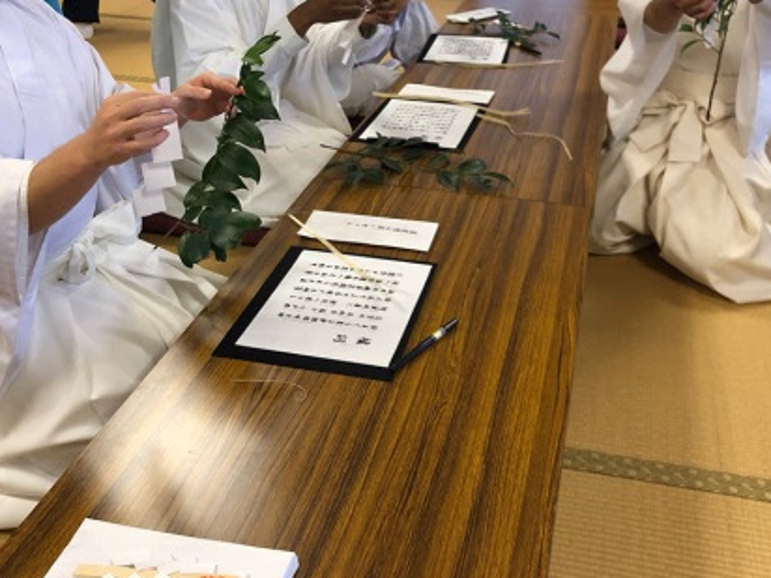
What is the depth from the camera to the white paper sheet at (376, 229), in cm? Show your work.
Edge pixels: (303, 223), (435, 238)
Actual size parallel to the image plane: about 25.0 cm
Apparent size = sqrt((435 - 303)^2 + (238 - 223)^2) = 133 px
Focal length: about 970 px
Distance from the camera = focal length * actual size / apparent size = 970 * 25.0 / 133 = 182.3 cm
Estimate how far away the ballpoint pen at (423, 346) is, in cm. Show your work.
Edge pixels: (395, 366), (458, 320)
Actual size parallel to the image plane: about 11.6 cm
Apparent size = sqrt((458 - 395)^2 + (366 - 320)^2) = 78 px
Distance from the camera = focal length * actual size / apparent size = 970 * 11.6 / 78 = 144.3 cm
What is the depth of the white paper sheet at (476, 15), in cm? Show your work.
Edge pixels: (446, 20), (499, 11)
Actual size parallel to the image plane: about 20.3 cm
Apparent size = sqrt((499 - 446)^2 + (20 - 11)^2) = 54 px
Distance from the camera = focal length * actual size / apparent size = 970 * 20.3 / 54 = 364.6 cm
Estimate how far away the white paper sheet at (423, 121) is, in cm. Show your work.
Edge pixels: (369, 118), (471, 130)
Actual size parallel to the image plane: about 25.9 cm
Apparent size = sqrt((471 - 369)^2 + (130 - 118)^2) = 103 px
Distance from the camera = focal length * actual size / apparent size = 970 * 25.9 / 103 = 243.9 cm
